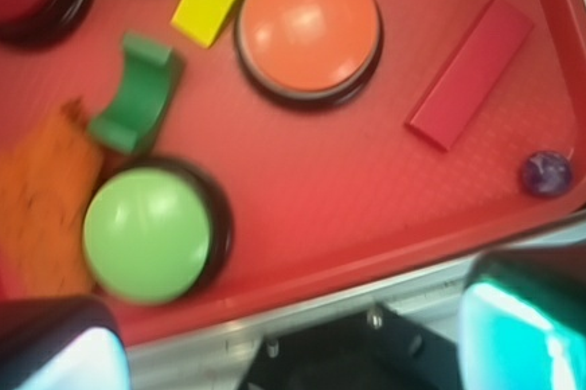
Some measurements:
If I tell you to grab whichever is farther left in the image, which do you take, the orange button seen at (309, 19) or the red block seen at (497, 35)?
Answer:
the orange button
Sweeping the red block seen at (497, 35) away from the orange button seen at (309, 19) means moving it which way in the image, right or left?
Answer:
right
